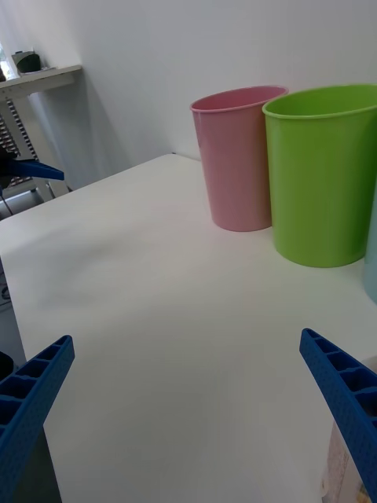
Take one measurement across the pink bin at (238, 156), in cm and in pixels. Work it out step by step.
Real size ≈ 26.4 cm
Opposite edges: (236, 90), (264, 227)
Size in pixels = √((264 − 236)² + (227 − 90)²) = 140 px
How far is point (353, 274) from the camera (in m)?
0.439
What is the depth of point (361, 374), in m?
0.112
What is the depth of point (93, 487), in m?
0.281
